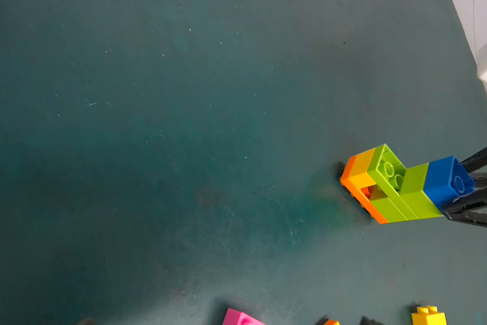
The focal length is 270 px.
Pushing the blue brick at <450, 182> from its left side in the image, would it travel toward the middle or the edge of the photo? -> the edge
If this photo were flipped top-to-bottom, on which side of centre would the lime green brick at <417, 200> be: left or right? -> right
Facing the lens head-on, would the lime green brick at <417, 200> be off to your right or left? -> left
